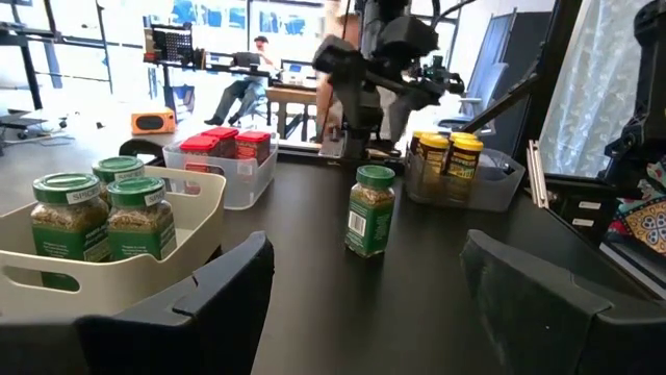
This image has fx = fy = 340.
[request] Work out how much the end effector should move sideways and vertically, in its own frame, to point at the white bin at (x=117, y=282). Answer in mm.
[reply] 183 millimetres left, 102 millimetres down
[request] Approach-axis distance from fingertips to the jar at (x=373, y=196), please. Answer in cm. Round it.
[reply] 28 centimetres
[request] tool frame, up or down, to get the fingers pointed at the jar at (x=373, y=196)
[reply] down
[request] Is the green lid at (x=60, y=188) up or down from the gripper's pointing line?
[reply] down
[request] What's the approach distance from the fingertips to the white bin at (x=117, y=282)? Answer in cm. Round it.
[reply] 12 centimetres
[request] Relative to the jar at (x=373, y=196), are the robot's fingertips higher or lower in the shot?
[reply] lower
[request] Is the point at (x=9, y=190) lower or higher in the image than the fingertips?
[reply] higher
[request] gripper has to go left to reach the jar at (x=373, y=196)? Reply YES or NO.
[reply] NO
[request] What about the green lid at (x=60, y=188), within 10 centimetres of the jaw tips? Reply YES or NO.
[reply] NO
